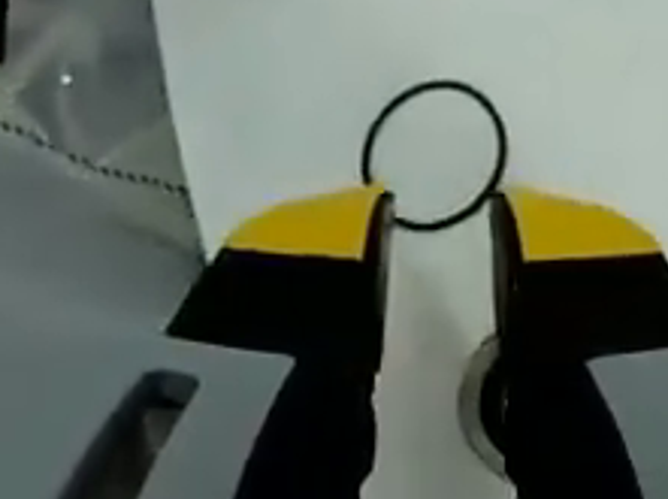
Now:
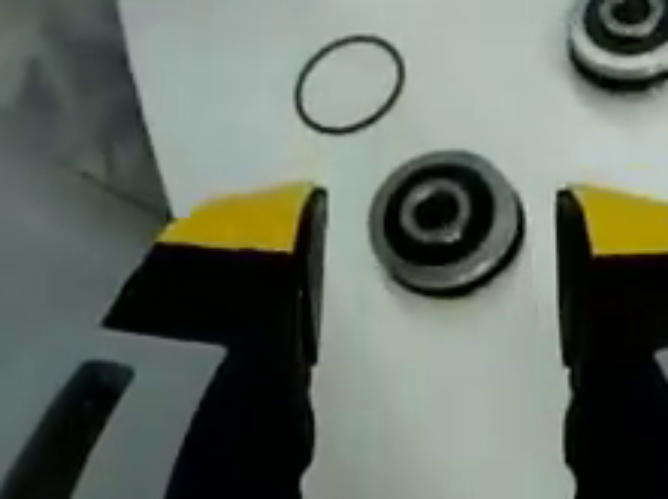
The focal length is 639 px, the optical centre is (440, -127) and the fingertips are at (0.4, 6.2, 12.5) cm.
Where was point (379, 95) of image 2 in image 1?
[479, 171]
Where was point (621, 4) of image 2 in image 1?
out of view
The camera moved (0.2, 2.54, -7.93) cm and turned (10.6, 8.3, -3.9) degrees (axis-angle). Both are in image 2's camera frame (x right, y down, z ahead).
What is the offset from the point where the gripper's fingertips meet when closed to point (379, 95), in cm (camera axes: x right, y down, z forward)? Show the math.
In image 1: (479, 171)
Lens distortion: noticeable, but triangulation still works here
Without the rotation = (479, 171) rotated by (-10.6, -8.3, 3.9) degrees = (358, 331)
Parallax in y = 331 - 95 = 236 px
Pixels from centre = 331 - (-127) = 458 px
Depth = (focal length * move down - pixels from centre * move ahead) / parallax = (639 * 2.54 - 458 * (-7.93)) / 236 = (1623.06 - (-3631.94)) / 236 = 5255 / 236 = 22.3 cm
Right of the camera ≈ -2.2 cm
Down from the camera ≈ 8.1 cm
From the fingertips = (right, down, depth) - fingertips = (-2.2, 8.1, 22.3) - (0.4, 6.2, 12.5) = (-2.6, 1.9, 9.8) cm
Is that point where the fingertips would close? no
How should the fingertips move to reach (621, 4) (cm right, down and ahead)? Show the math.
In image 1: out of view, so can't triangulate
Depth ≈ 19.1 cm
Right of the camera ≈ 5.6 cm
Down from the camera ≈ 4.1 cm
From the fingertips = (right, down, depth) - fingertips = (5.6, 4.1, 19.1) - (0.4, 6.2, 12.5) = (5.2, -2.1, 6.6) cm
Is that point where the fingertips would close? no
